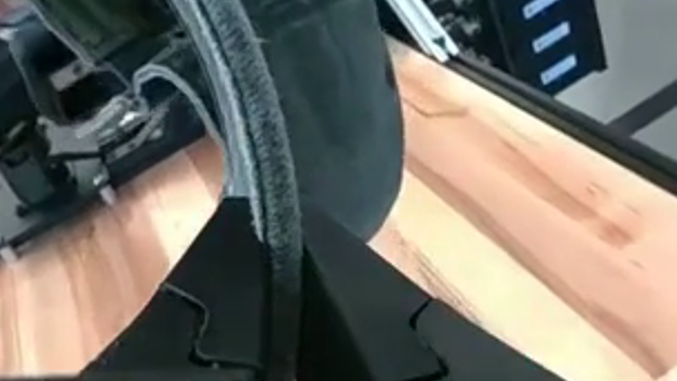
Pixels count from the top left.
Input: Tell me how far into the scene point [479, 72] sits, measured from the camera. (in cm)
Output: Its depth is about 68.0 centimeters.
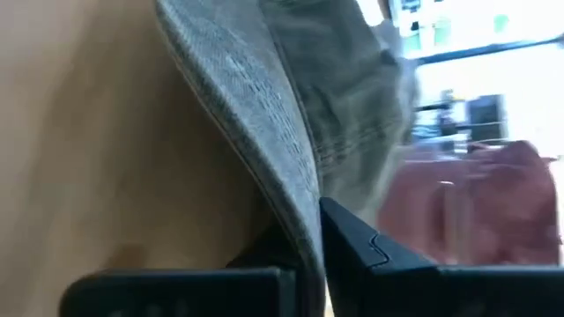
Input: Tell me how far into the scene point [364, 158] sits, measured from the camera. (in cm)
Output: Its depth is about 15.3 centimeters.
